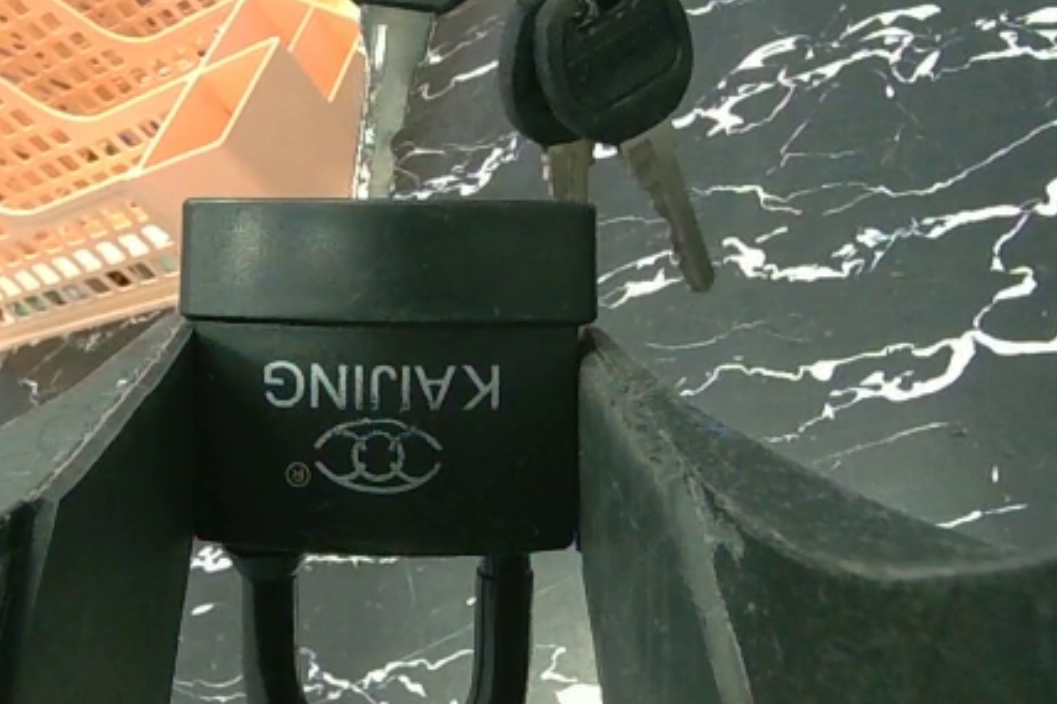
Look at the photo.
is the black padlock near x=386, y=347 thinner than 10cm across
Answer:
yes
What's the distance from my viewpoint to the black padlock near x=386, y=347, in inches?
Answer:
4.9
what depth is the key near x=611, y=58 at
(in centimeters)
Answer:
15.8
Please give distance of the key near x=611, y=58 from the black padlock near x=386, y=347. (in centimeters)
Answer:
6.6
